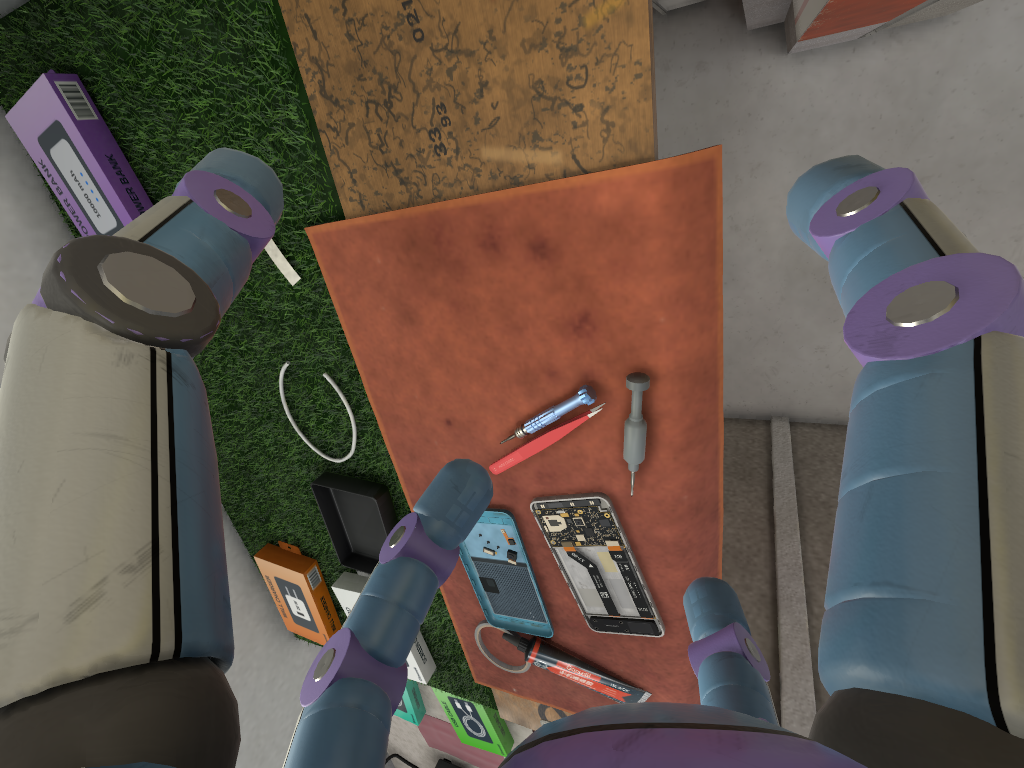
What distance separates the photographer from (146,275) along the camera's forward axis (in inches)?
2.99

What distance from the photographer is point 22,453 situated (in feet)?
0.179

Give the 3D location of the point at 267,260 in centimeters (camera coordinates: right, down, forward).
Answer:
(-20.3, -10.3, 41.0)

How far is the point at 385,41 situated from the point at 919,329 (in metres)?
0.316

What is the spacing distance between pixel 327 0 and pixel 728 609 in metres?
0.376

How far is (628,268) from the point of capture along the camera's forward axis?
0.943 ft

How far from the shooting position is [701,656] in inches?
6.93

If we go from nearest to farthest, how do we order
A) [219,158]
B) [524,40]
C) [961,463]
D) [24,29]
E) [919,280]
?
[961,463]
[919,280]
[219,158]
[524,40]
[24,29]

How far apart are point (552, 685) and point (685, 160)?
52.7cm

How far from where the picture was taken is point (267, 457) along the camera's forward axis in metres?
0.560

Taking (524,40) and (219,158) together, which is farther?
(524,40)

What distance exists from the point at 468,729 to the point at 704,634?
71.3 centimetres

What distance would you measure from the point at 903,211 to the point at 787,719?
0.659 m

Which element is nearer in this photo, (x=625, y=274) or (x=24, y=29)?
(x=625, y=274)

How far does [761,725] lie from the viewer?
3.3 cm

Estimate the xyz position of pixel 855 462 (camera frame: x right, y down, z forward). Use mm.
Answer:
(45, 10, 65)

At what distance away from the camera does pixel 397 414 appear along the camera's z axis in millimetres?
429

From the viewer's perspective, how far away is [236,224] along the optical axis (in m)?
0.105

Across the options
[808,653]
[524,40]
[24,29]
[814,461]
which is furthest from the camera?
[814,461]

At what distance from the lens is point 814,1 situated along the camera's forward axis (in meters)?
0.389

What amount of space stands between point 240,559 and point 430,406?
478 millimetres

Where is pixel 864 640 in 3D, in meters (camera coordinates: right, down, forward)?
(0.036, 0.026, 0.050)

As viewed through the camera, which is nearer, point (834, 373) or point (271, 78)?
point (271, 78)
